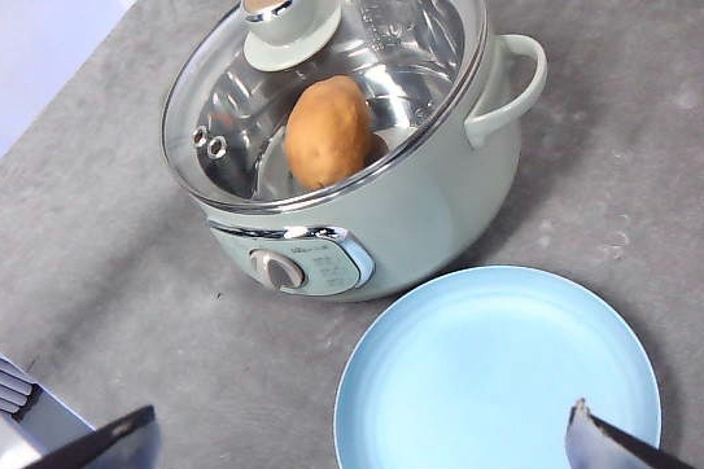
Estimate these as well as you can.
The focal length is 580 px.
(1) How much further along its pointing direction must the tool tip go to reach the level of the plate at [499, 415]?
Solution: Something like 8.3 inches.
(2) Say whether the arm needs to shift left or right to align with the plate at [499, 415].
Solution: Right, judging by the image.
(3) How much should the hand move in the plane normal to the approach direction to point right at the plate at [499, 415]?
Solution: Move the gripper 3.4 inches right and 5.0 inches down.
